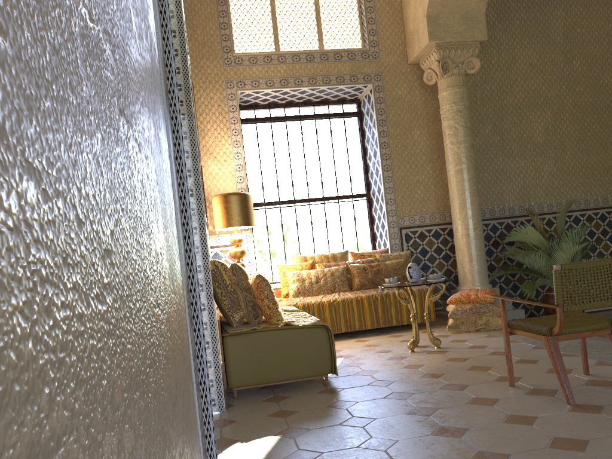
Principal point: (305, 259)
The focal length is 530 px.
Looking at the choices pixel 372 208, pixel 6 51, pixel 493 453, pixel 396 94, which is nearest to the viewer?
pixel 6 51

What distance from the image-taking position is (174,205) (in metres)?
1.77

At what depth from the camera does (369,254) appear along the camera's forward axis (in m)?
10.7

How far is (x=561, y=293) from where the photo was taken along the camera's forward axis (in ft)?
14.9

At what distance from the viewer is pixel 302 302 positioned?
31.0 feet

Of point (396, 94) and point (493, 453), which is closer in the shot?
point (493, 453)

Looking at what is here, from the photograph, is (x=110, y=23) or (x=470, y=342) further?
(x=470, y=342)

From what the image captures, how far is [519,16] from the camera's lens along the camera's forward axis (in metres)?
11.6

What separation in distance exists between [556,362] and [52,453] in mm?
4947

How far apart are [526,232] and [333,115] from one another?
4.82 m

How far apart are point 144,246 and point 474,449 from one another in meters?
3.52

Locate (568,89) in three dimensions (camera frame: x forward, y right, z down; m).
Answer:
(11.76, 5.82, -3.76)

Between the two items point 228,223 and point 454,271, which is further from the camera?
point 454,271

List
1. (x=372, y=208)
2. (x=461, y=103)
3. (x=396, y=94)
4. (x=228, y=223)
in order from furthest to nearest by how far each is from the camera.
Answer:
(x=372, y=208) → (x=396, y=94) → (x=461, y=103) → (x=228, y=223)

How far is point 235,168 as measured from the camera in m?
10.5

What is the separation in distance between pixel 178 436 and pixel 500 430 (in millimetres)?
3593

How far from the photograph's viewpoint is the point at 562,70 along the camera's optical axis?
11.7 metres

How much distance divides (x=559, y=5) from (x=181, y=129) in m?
12.6

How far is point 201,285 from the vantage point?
5.46m

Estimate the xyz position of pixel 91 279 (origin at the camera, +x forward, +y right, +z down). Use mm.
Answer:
(511, -208, 20)

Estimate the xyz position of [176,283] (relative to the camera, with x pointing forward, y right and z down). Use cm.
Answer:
(149, -37, 7)

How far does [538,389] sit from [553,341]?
0.65 meters

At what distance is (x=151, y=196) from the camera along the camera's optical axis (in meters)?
1.11
